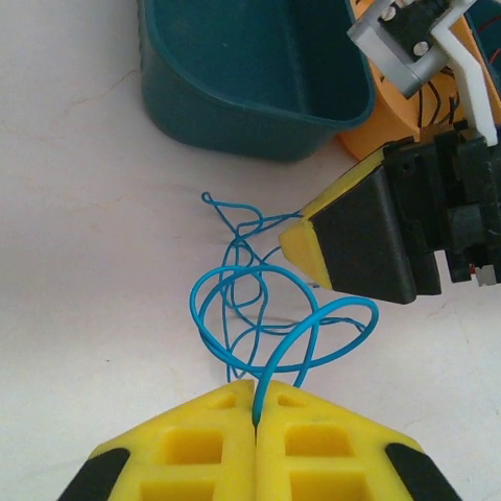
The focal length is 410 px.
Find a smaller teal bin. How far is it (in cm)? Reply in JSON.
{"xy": [263, 78], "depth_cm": 33.9}
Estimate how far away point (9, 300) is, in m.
0.201
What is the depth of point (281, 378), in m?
0.248
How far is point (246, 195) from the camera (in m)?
0.289
